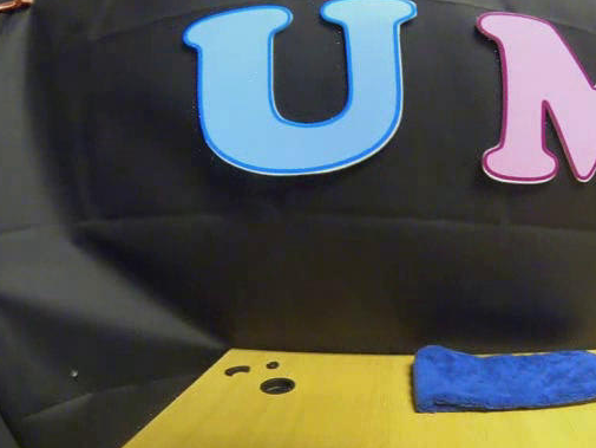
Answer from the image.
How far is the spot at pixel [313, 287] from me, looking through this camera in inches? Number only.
25
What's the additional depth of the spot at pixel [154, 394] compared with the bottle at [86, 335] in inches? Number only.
Not in the image
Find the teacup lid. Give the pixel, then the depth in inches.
Teacup lid not found
